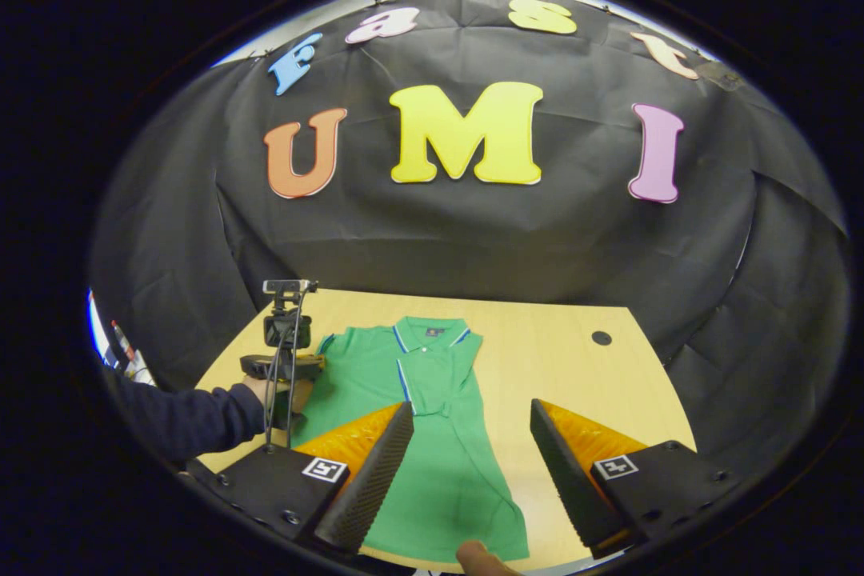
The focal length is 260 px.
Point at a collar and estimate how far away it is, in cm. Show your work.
Location: (454, 325)
Endpoints: (395, 335), (467, 327)
Size in pixels = √((467 − 395)² + (335 − 327)²) = 72 px
Actual size ≈ 17.5 cm
Depth = focal length × actual size ÷ size in pixels = 260 × 17.5 ÷ 72 = 63.2 cm
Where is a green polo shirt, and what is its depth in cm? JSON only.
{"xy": [397, 362], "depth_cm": 50.7}
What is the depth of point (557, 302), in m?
0.729
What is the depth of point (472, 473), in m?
0.294
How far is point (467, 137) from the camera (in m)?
0.486
